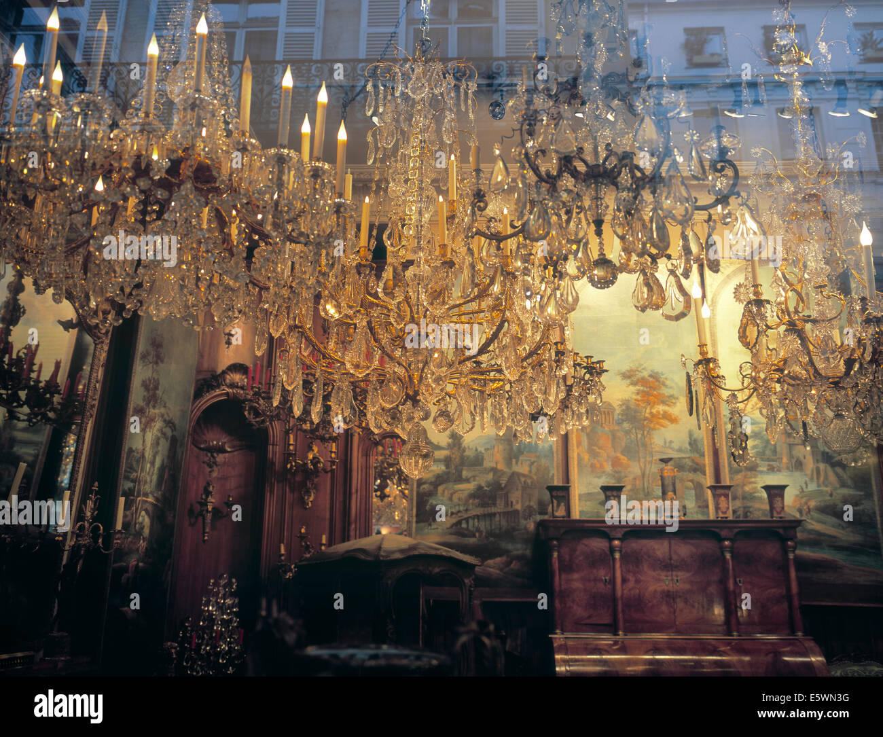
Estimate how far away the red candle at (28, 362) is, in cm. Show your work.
Edge pixels: (29, 344), (24, 377)
Physical span ≈ 19.3 cm
Apparent span = √((29 - 24)² + (377 - 344)²) = 33 px
Focal length ≈ 700 px
Depth = focal length · physical span / apparent span = 700 · 19.3 / 33 = 409.4 cm
